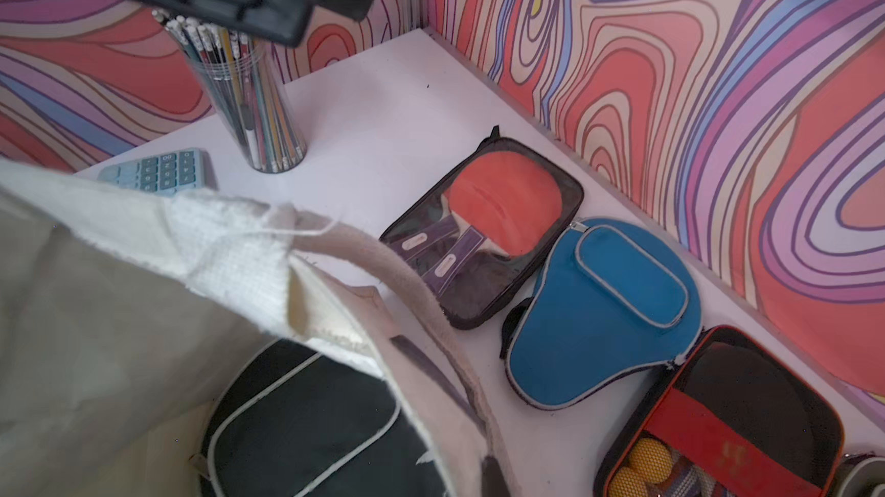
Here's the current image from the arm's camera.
Q1. If you guide a person sharing the camera's view toward the blue calculator by clock directions, with 12 straight ahead, is it closer to 3 o'clock or 9 o'clock?
(a) 3 o'clock
(b) 9 o'clock
A1. b

Q2. If a pan meant to centre the blue case at 611,321 went the wrong way, which edge of the view would the blue case at 611,321 drift toward, right or left?
(a) right
(b) left
A2. a

Q3. Were the blue calculator exchanged with an item placed at the very middle of the picture, in which direction, right or left, would the blue calculator be carried?
(a) left
(b) right
A3. b

